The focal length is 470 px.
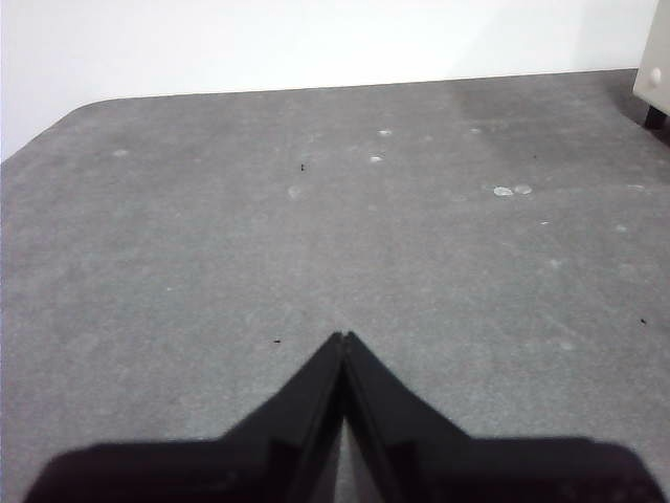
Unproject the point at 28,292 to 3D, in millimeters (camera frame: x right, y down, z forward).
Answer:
(-223, 29, 339)

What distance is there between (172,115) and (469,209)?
43.5 centimetres

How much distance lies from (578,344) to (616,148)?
0.965ft

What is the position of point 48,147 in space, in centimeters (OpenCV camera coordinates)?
(-34.9, -12.5, 56.7)

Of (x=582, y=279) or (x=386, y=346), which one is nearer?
(x=386, y=346)

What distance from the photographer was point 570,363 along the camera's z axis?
10.38 inches

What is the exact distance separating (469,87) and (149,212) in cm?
46.6

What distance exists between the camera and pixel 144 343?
0.29m

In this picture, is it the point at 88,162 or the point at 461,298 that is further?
the point at 88,162

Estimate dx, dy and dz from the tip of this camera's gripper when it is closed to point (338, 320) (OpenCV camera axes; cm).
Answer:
(-0.4, 1.3, 17.7)

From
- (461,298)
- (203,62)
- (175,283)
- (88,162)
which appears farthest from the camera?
(203,62)

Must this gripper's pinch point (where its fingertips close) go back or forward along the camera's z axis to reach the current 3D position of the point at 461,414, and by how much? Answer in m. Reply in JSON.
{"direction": "forward", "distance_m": 0.118}

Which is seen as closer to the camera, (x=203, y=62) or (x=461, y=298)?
(x=461, y=298)

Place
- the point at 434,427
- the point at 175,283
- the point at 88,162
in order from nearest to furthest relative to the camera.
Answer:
the point at 434,427 → the point at 175,283 → the point at 88,162

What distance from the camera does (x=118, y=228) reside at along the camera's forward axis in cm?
40.5

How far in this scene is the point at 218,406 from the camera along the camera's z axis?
0.25 meters

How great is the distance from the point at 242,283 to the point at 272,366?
0.08 m

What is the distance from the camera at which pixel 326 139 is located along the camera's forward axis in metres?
0.54

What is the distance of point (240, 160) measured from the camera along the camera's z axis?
507 mm

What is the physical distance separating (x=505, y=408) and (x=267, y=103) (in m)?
0.54

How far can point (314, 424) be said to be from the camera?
0.08 metres

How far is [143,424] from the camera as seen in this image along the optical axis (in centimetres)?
24.6

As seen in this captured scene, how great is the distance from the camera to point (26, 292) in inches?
13.37

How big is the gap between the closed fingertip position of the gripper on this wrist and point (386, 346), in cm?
16.1

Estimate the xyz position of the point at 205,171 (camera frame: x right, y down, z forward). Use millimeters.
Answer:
(-141, -83, 489)

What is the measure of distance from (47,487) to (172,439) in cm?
20.4

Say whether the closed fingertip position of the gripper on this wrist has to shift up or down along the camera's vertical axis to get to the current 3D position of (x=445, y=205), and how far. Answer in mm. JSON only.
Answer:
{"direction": "up", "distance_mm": 70}
